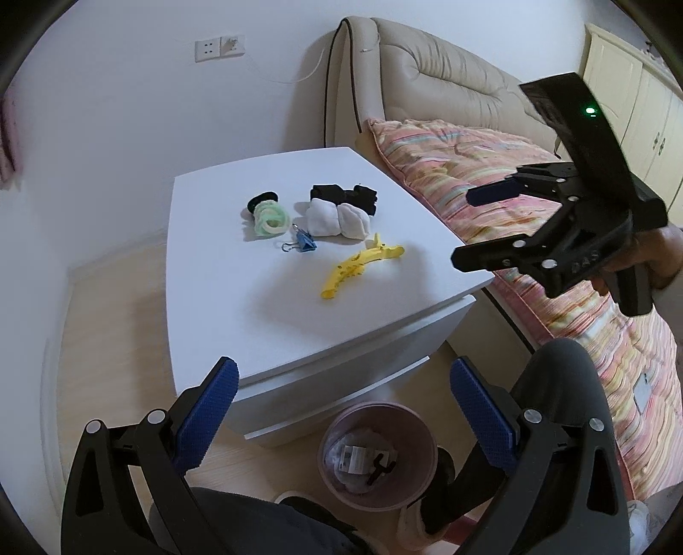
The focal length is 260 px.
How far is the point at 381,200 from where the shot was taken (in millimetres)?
353

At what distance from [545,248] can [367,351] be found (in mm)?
186

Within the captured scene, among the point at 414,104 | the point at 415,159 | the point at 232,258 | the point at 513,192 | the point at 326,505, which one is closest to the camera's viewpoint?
the point at 513,192

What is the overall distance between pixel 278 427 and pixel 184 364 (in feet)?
0.729

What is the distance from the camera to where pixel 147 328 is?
676mm

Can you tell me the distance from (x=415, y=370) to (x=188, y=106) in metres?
1.034

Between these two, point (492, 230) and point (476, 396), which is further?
point (492, 230)

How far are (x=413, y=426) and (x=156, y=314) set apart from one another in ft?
2.724

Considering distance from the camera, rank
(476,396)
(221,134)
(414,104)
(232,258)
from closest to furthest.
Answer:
(476,396) < (232,258) < (414,104) < (221,134)

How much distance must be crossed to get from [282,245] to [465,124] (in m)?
0.933

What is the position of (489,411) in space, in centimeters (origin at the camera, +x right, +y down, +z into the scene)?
(4.9, 4.1, 7.2)

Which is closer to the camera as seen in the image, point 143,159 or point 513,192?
point 513,192

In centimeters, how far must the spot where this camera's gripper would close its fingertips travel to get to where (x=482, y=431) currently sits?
7.7

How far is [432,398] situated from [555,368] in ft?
1.430

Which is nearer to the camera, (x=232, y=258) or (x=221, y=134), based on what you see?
(x=232, y=258)

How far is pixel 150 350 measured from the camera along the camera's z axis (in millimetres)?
633

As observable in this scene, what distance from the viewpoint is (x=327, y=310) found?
22.4 centimetres

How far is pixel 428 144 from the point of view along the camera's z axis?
643 mm

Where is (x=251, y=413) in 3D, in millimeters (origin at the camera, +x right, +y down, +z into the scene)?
(-100, 133, 246)

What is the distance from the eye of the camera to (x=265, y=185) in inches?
13.84

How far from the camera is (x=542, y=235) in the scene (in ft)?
0.361

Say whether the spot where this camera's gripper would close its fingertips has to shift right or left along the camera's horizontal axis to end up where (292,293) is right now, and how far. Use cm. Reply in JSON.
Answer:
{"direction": "left", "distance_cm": 4.6}

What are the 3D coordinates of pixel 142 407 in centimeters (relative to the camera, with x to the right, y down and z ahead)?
(-56.7, 33.5, 51.9)

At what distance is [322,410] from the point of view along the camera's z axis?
1.207ft

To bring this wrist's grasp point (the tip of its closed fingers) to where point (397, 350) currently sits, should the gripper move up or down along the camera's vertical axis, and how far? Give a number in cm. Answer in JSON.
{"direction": "down", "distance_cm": 3.8}

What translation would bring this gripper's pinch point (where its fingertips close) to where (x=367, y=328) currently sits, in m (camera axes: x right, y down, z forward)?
(0.020, -0.002, 0.087)

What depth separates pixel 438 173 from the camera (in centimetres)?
60.0
